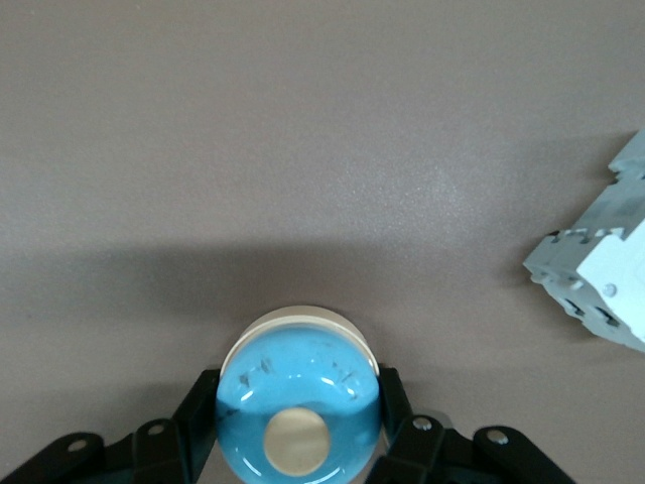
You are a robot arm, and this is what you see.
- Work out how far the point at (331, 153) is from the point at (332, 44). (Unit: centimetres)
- about 4.3 cm
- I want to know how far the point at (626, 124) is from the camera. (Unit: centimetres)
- about 15.4 cm
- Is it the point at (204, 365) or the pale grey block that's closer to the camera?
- the pale grey block
